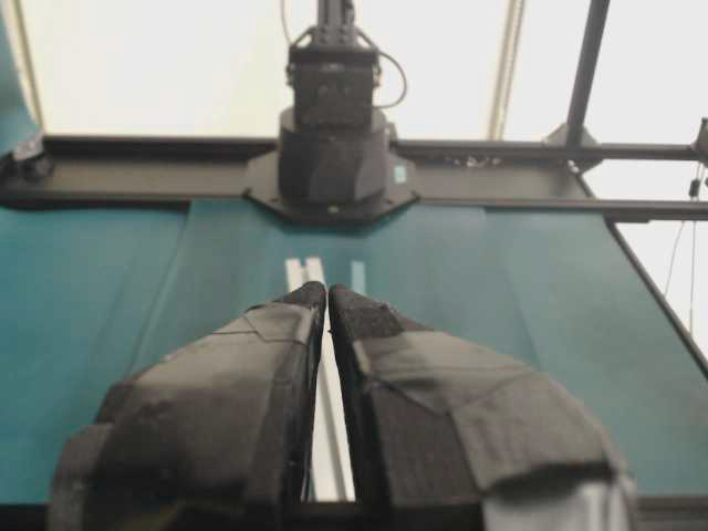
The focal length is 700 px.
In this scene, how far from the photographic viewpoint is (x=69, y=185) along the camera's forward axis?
0.875 m

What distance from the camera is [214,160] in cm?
94.7

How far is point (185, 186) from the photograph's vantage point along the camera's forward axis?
876 mm

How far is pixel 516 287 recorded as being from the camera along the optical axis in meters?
0.722

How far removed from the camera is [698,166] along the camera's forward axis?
1009mm

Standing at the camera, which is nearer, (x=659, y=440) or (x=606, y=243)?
(x=659, y=440)

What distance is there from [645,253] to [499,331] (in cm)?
30.3

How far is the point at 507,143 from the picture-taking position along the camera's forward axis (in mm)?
1005

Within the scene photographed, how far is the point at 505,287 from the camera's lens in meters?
0.709

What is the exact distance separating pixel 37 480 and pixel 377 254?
40.0 cm

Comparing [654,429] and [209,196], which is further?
[209,196]

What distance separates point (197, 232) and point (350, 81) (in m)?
0.242

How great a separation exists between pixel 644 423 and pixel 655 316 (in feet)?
0.534

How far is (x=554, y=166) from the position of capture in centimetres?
98.0

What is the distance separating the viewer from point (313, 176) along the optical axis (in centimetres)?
80.7

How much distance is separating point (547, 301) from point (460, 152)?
353mm

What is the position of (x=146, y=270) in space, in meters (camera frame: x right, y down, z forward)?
(-0.201, 0.010, 0.728)

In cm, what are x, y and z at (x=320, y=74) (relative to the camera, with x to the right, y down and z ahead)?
(-2.3, -20.8, 78.6)

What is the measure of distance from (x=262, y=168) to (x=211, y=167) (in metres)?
0.076

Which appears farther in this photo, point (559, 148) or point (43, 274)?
point (559, 148)

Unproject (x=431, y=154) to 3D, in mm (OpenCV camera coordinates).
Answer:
(128, -150, 994)
